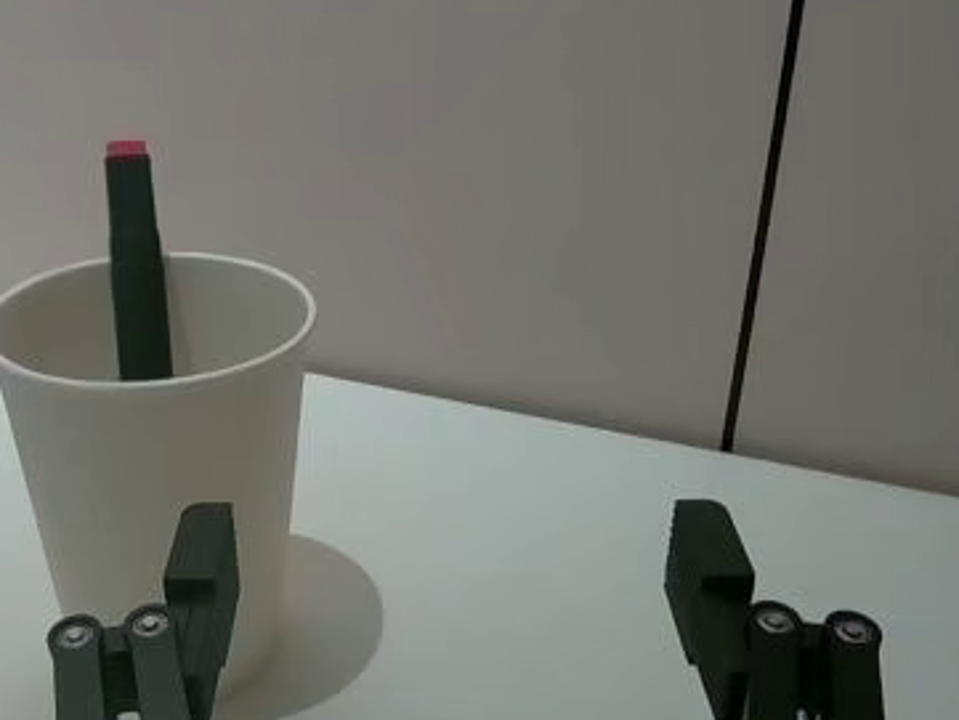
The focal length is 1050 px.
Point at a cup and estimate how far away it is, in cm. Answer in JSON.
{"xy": [120, 455], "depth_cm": 24.9}
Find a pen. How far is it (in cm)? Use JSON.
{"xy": [136, 256], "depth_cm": 30.2}
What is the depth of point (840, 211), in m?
0.39
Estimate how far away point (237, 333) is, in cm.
31.7
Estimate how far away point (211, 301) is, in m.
0.32
